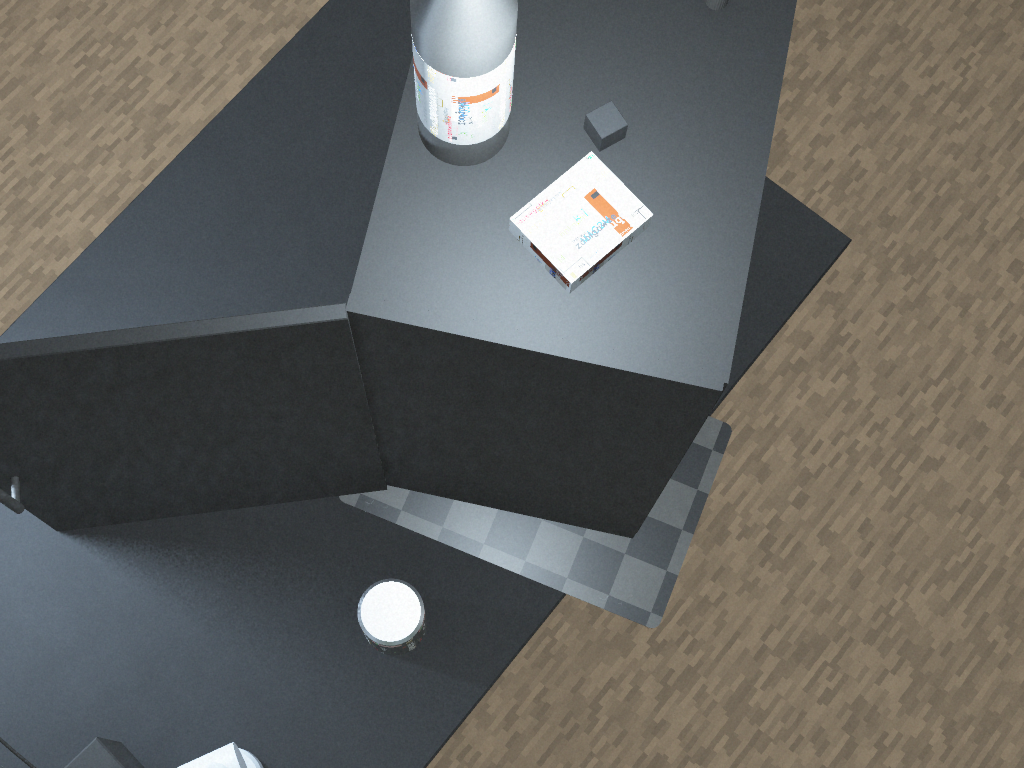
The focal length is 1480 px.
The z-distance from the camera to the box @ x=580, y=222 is 4 feet.
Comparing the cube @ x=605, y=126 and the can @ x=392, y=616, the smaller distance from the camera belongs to the cube.
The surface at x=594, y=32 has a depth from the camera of 4 feet.
